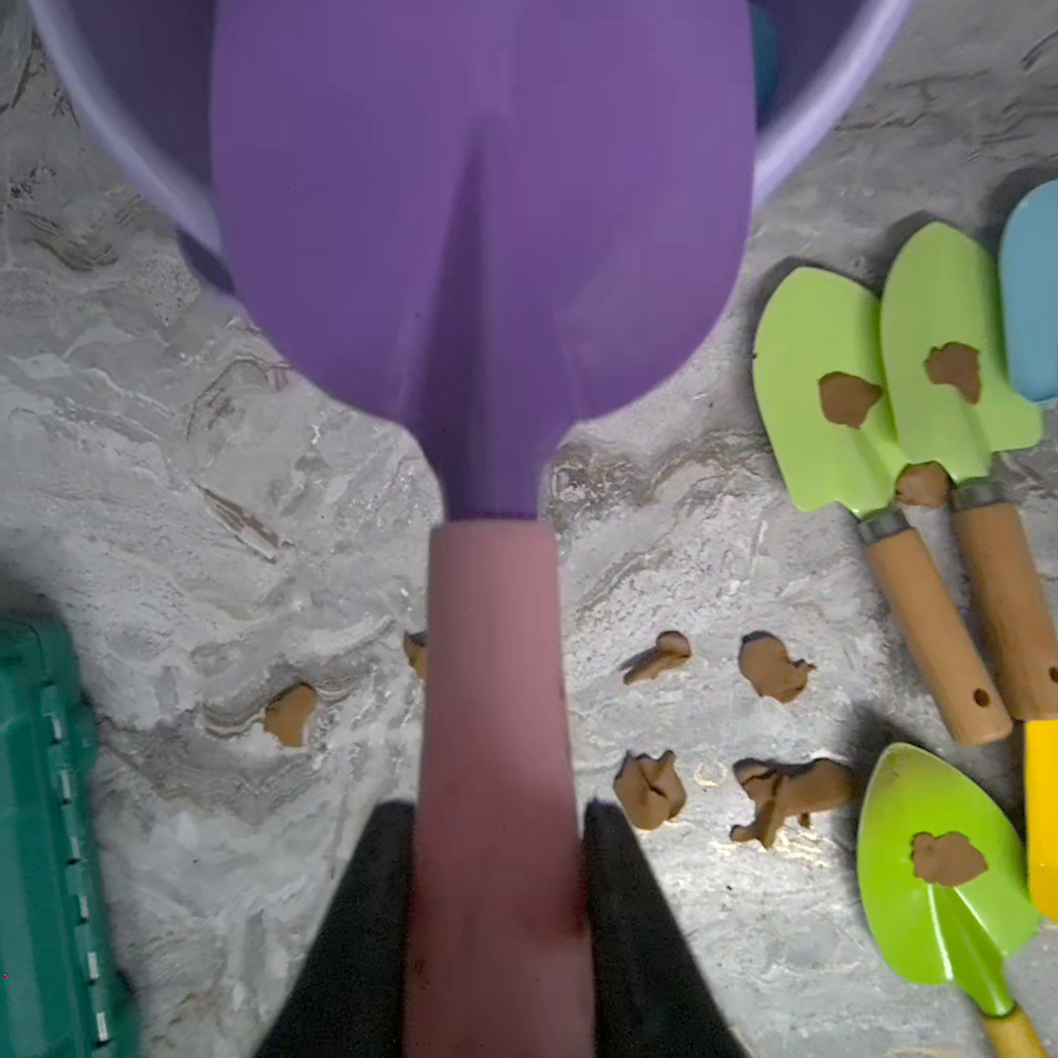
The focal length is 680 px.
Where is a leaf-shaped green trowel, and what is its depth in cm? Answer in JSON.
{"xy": [942, 858], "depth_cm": 29.1}
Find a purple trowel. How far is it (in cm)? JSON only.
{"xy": [482, 114], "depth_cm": 9.0}
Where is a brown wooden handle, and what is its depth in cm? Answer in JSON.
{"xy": [1008, 587], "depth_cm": 27.4}
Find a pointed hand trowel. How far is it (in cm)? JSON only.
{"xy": [820, 373], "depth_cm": 30.2}
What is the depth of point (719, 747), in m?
0.304
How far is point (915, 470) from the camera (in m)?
0.296
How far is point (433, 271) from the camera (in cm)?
9.2
